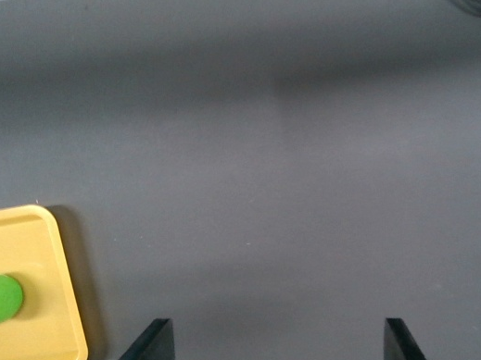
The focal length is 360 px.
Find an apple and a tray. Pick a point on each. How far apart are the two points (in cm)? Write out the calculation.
Apple: at (8, 298), depth: about 53.8 cm
Tray: at (66, 302), depth: about 56.9 cm
Offset in the image plane: about 6.9 cm
Depth offset = 56.9 - 53.8 = 3.1 cm
Distance = sqrt(offset in the image plane^2 + depth offset^2) = sqrt(6.9^2 + 3.1^2) = 7.6 cm
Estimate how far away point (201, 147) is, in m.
0.533
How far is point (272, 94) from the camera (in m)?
0.520
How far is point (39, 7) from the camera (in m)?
0.520
